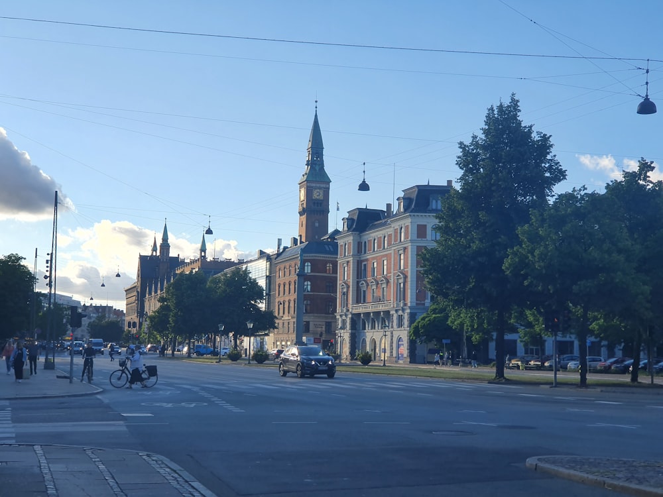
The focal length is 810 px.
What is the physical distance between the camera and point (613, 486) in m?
9.44

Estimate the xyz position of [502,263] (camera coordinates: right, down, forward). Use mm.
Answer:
(8774, 767, 41656)

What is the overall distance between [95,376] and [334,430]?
30.2m

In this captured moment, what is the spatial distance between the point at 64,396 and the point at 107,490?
18.0 metres

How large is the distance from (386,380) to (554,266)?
1060cm

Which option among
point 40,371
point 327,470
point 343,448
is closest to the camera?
point 327,470

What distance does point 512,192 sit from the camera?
1670 inches

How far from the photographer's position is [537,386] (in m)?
39.2

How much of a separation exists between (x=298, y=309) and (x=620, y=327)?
40458mm

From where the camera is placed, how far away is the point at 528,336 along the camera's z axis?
238ft

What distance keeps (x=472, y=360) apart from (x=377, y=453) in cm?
6375

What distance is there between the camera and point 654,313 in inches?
1531

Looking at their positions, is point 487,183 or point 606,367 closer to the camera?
point 487,183

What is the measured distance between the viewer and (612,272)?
3588cm

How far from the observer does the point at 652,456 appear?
40.9 feet

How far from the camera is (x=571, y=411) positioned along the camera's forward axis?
21359mm

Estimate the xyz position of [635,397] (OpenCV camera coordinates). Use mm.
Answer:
(11310, 5563, 30156)

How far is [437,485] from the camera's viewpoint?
983 cm

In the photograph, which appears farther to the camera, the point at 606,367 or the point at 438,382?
the point at 606,367

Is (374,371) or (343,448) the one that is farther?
(374,371)

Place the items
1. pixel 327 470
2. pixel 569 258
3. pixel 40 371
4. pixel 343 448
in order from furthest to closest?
pixel 40 371
pixel 569 258
pixel 343 448
pixel 327 470

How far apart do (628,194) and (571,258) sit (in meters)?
6.36

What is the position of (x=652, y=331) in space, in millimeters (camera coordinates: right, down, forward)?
(16286, 4219, 41094)
